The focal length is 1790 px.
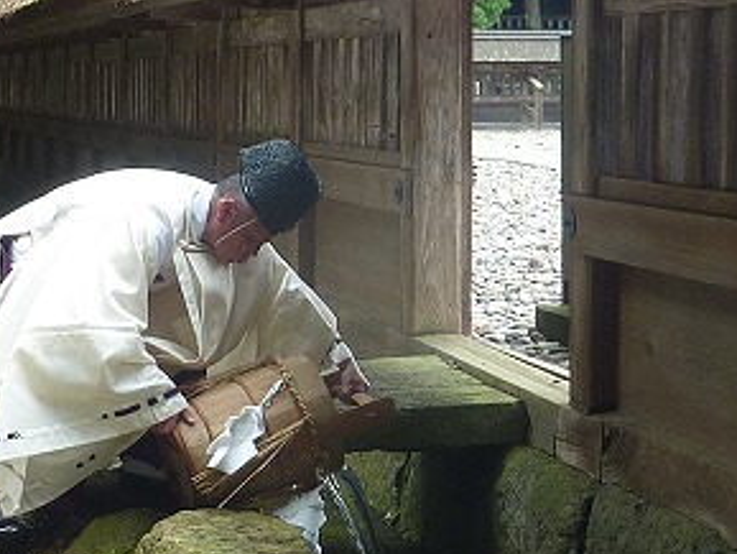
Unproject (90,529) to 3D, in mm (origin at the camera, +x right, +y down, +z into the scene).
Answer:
(-987, 896, 6372)

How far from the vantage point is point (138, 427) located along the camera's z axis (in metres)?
6.02

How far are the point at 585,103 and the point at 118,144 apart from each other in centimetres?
945

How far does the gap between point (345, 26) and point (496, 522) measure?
3155 millimetres

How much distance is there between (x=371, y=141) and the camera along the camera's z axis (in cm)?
907

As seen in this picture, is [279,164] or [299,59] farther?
[299,59]

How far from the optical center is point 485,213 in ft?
65.8

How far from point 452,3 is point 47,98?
502 inches

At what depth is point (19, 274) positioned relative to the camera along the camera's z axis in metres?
6.22

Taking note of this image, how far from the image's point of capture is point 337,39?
9579 millimetres

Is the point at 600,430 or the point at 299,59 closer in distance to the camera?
the point at 600,430

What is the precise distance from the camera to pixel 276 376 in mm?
6108

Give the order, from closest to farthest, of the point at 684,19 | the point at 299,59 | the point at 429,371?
the point at 684,19
the point at 429,371
the point at 299,59

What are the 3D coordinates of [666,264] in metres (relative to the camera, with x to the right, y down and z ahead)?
(0.98, -0.04, 5.89)

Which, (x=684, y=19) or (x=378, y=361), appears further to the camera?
(x=378, y=361)

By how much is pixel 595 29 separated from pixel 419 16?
2028mm

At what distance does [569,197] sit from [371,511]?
2.01 m

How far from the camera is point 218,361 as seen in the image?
21.6 ft

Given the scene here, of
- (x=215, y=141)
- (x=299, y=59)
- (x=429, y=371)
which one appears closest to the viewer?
(x=429, y=371)

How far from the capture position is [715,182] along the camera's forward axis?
224 inches

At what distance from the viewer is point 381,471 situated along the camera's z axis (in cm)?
868

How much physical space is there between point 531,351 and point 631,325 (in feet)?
12.9

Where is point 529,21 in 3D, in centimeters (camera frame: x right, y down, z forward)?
(393, -623, 4374)
